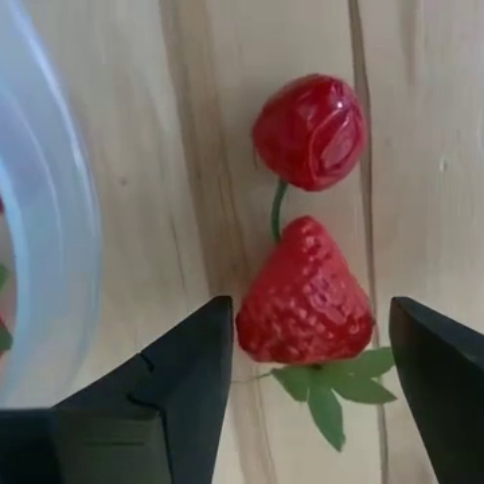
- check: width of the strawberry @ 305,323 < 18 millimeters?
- No.
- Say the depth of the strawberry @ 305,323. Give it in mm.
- 93 millimeters.
